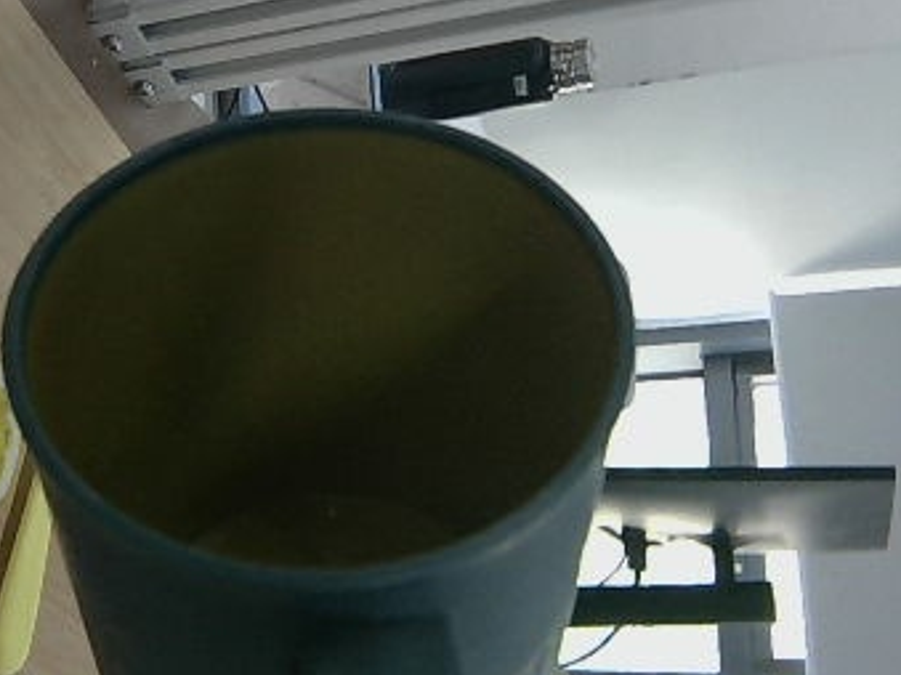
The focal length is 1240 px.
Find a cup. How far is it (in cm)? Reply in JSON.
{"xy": [320, 352], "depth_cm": 20.2}
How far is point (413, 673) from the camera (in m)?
0.12
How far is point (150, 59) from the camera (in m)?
0.59
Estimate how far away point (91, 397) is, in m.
0.18
